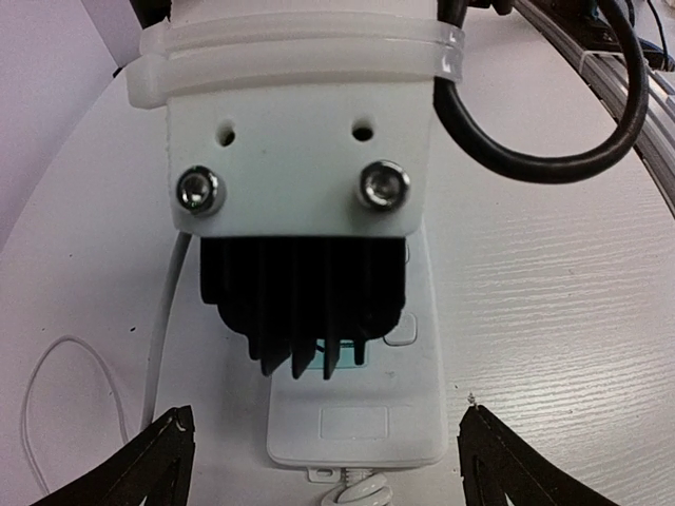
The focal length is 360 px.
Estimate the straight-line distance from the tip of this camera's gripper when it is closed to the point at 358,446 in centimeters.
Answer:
5.0

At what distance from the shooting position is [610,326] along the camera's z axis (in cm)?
15.7

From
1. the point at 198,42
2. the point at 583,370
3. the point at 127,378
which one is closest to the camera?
the point at 198,42

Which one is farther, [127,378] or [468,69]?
[468,69]

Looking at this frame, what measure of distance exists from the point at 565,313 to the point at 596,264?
43 mm

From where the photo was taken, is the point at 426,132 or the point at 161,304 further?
the point at 161,304

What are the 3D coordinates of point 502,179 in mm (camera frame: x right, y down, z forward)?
(123, -47, 230)

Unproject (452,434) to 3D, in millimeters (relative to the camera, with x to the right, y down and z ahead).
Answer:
(61, 91, 151)

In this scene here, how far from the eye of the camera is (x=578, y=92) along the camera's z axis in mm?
270

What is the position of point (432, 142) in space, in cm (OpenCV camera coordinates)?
(8.2, -8.0, 26.2)

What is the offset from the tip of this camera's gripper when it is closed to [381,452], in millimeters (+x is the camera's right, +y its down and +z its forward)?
(22, 31, 36)

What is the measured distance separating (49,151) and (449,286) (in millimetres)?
607

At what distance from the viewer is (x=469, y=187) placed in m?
0.232

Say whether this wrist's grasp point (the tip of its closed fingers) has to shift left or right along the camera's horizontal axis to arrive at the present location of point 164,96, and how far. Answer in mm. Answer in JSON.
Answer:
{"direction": "left", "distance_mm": 25}

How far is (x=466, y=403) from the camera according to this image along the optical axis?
6.23 inches

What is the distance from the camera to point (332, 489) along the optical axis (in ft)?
0.458

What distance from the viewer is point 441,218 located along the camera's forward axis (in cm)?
22.2

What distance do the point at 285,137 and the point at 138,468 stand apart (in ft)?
0.245

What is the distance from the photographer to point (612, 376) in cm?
14.2

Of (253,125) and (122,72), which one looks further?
(122,72)

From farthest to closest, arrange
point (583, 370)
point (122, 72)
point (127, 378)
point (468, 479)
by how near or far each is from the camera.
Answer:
point (122, 72) > point (127, 378) > point (583, 370) > point (468, 479)

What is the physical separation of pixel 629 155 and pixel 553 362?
7.80 inches

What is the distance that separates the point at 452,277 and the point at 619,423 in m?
0.130

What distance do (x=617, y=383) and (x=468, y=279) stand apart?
108 mm

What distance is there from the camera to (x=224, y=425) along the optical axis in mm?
176

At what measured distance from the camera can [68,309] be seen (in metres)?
0.250

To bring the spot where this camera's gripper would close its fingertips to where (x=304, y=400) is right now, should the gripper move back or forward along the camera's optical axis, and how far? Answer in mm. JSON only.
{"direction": "forward", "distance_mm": 55}
